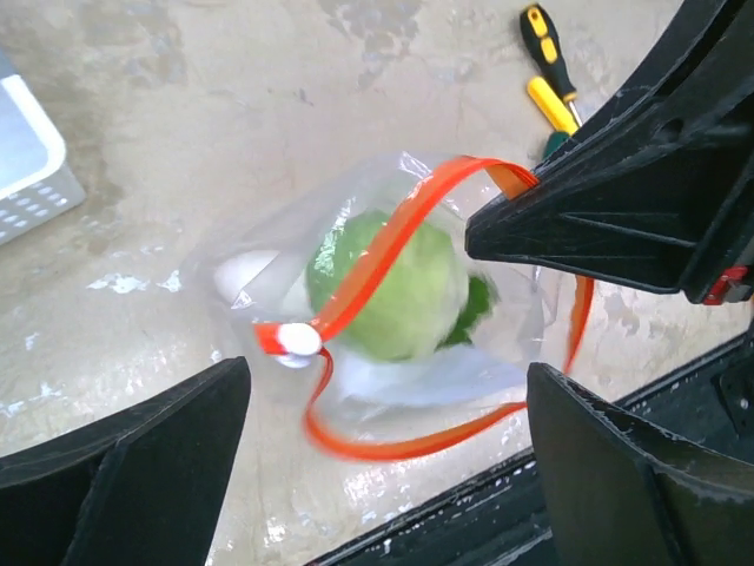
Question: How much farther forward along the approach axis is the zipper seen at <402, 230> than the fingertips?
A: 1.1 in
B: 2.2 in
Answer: B

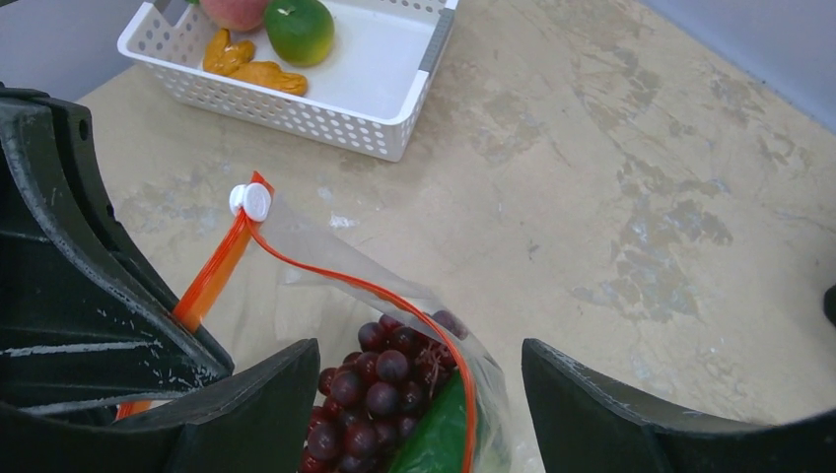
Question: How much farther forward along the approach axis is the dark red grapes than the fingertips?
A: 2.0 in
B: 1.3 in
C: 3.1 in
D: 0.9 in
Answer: A

